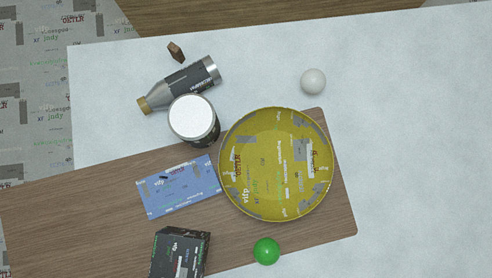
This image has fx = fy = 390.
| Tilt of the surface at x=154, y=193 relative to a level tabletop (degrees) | 0 |
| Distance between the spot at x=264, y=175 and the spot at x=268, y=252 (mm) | 121 |
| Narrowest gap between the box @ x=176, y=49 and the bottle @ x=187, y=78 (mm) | 16 |
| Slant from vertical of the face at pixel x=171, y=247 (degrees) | 90 |
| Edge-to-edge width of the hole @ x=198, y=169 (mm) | 16 |
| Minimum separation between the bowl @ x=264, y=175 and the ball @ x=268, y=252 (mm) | 33 |
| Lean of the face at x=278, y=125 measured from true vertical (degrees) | 48 |
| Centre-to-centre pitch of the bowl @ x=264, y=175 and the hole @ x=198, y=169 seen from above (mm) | 122 |
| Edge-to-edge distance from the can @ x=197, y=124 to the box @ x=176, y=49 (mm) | 83 |
